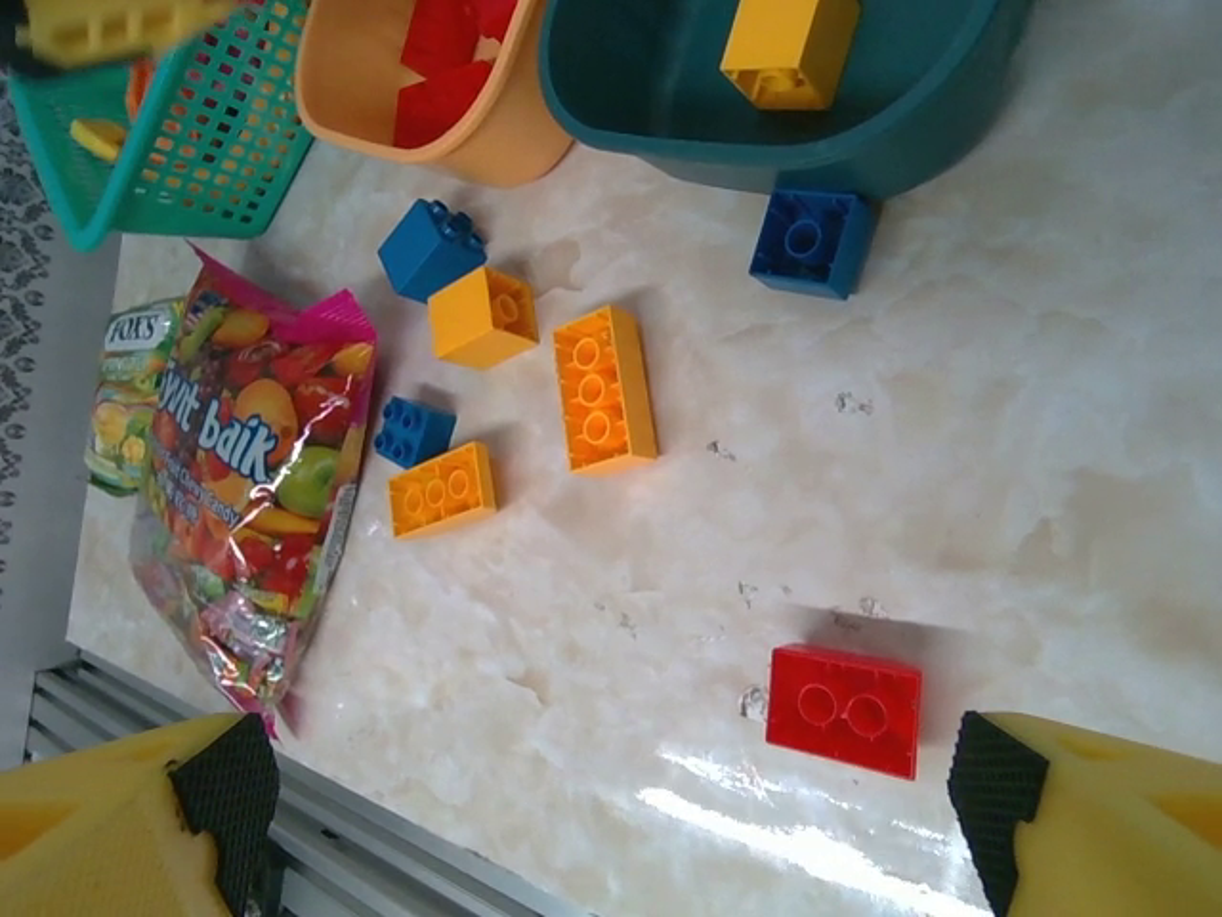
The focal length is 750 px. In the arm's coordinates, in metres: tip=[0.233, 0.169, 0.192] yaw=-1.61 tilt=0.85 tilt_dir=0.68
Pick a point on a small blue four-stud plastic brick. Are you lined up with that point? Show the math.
Small blue four-stud plastic brick: at (816, 234)
Going straight down, the gripper lands at: (955, 644)
Error right in the picture: about -0.031 m
Error up in the picture: about 0.140 m
Picture right, in the arm's axes = (cos(yaw), sin(yaw)) = (cos(-1.61), sin(-1.61)) = (-0.039, -0.999)
Picture up, in the arm's axes = (-sin(yaw), cos(yaw)) = (0.999, -0.039)
Move = error right * picture right + error up * picture up = -0.031 * (-0.039, -0.999) + 0.140 * (0.999, -0.039) = (0.141, 0.026) m
Target = tip + move = (0.233, 0.169) + (0.141, 0.026) = (0.374, 0.195) m
Distance to move = sqrt(0.141^2 + 0.026^2) = 0.143 m
Lined up (within 0.02 m)? 0.143 >= 0.02, so no
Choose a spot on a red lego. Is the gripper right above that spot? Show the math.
Red lego: at (846, 707)
Going straight down, the gripper lands at: (955, 644)
Error right in the picture: about -0.028 m
Error up in the picture: about -0.019 m
Picture right, in the arm's axes = (cos(yaw), sin(yaw)) = (cos(-1.61), sin(-1.61)) = (-0.039, -0.999)
Picture up, in the arm's axes = (-sin(yaw), cos(yaw)) = (0.999, -0.039)
Move = error right * picture right + error up * picture up = -0.028 * (-0.039, -0.999) + (-0.019) * (0.999, -0.039) = (-0.018, 0.029) m
Target = tip + move = (0.233, 0.169) + (-0.018, 0.029) = (0.215, 0.198) m
Distance to move = sqrt((-0.018)^2 + 0.029^2) = 0.034 m
Lined up (within 0.02 m)? 0.034 >= 0.02, so no
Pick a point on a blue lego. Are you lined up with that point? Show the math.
Blue lego: at (417, 430)
Going straight down, the gripper lands at: (955, 644)
Error right in the picture: about -0.237 m
Error up in the picture: about 0.096 m
Picture right, in the arm's axes = (cos(yaw), sin(yaw)) = (cos(-1.61), sin(-1.61)) = (-0.039, -0.999)
Picture up, in the arm's axes = (-sin(yaw), cos(yaw)) = (0.999, -0.039)
Move = error right * picture right + error up * picture up = -0.237 * (-0.039, -0.999) + 0.096 * (0.999, -0.039) = (0.105, 0.233) m
Target = tip + move = (0.233, 0.169) + (0.105, 0.233) = (0.338, 0.402) m
Distance to move = sqrt(0.105^2 + 0.233^2) = 0.256 m
Lined up (within 0.02 m)? 0.256 >= 0.02, so no
